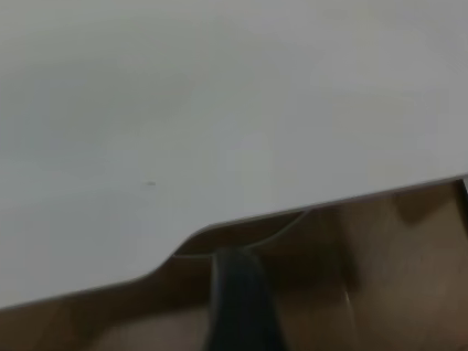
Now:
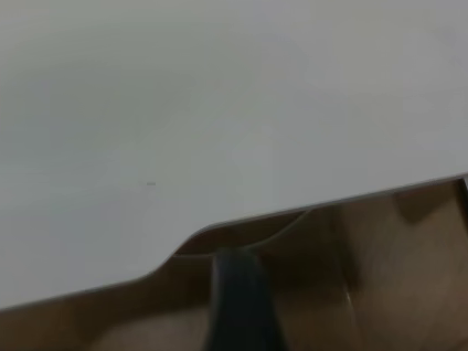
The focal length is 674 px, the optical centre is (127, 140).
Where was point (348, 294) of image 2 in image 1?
[347, 294]
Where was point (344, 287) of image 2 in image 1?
[343, 288]
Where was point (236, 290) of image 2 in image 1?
on the gripper
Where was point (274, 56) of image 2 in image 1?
[274, 56]
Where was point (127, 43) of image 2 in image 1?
[127, 42]
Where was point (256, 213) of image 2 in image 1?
[256, 213]
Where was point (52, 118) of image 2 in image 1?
[52, 117]
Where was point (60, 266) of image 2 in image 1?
[59, 266]
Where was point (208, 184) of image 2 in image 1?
[208, 184]
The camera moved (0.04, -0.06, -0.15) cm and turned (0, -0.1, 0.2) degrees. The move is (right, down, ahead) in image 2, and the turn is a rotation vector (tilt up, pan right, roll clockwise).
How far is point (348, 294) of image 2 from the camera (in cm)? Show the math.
Same point in image 1: (347, 294)
Lens distortion: small
Without the rotation = (347, 294) rotated by (0, 0.1, -0.2) degrees = (349, 293)
Disparity in x = 349 − 348 = 1 px, too small to triangulate
Depth ≈ 133.1 cm
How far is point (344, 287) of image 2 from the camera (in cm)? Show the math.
Same point in image 1: (343, 288)
Lens distortion: small
Without the rotation = (343, 288) rotated by (0, 0.1, -0.2) degrees = (345, 287)
Disparity in x = 345 − 344 = 1 px, too small to triangulate
Depth ≈ 133.5 cm
